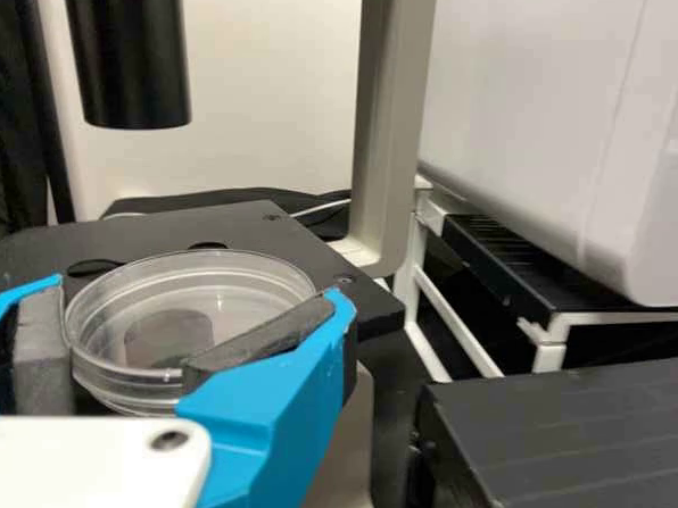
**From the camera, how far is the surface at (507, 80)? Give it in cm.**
30.9

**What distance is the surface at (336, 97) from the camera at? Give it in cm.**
78.3

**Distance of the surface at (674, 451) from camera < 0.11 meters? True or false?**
False.

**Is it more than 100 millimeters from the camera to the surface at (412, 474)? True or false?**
True.

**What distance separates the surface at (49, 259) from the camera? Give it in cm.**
24.6

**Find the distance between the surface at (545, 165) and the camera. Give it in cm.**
28.4

